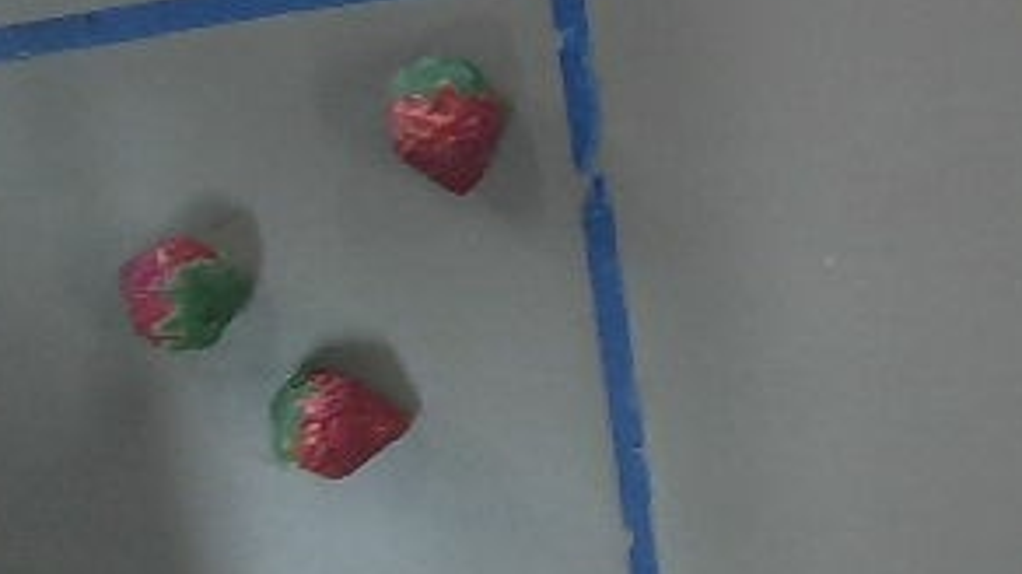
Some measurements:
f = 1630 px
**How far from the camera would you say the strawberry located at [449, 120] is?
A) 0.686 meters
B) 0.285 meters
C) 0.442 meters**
C

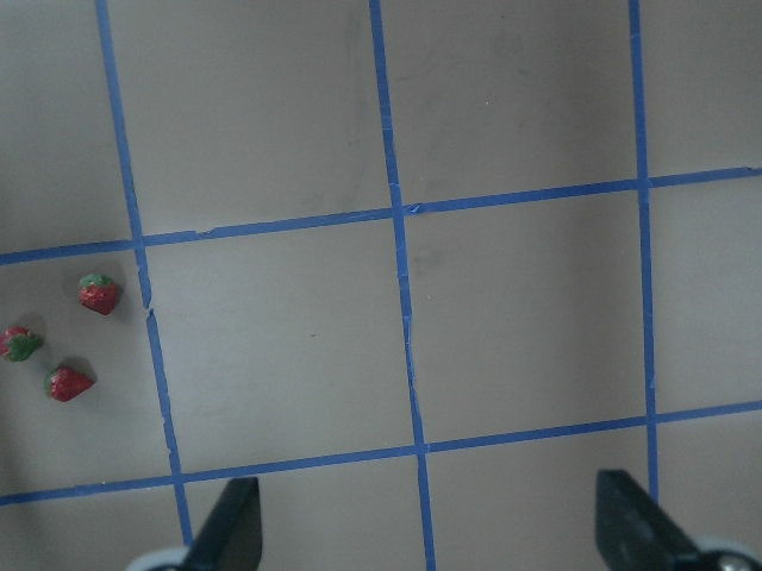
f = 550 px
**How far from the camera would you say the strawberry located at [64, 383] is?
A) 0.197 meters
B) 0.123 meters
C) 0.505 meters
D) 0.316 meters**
C

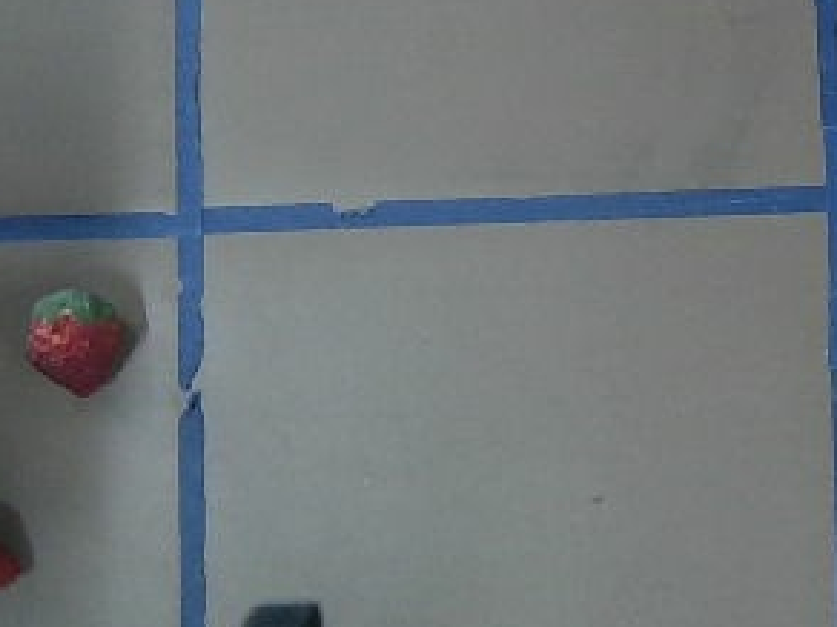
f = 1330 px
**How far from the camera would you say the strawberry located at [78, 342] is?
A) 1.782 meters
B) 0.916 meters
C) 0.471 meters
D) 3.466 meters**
C

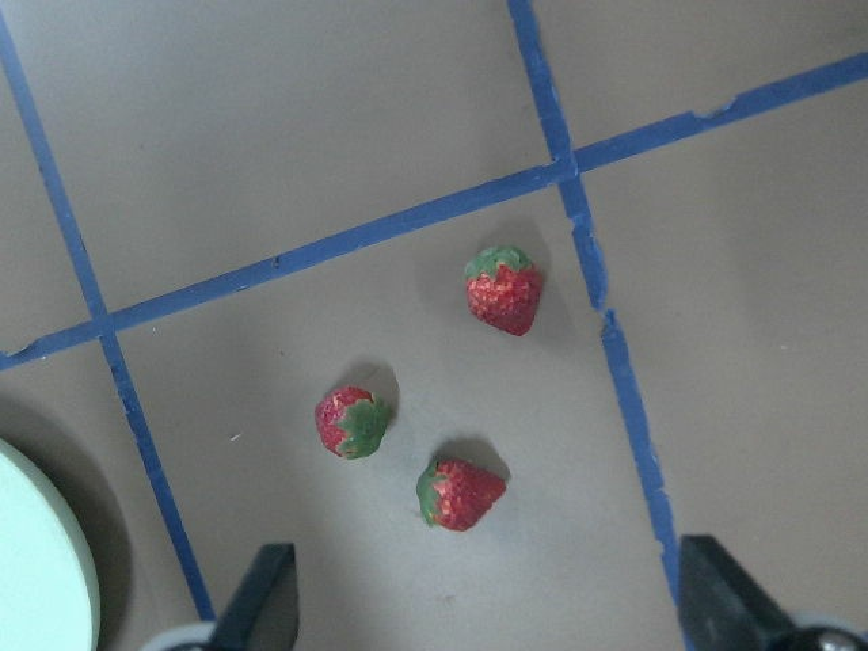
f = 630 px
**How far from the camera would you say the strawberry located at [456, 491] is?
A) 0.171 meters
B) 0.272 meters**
B

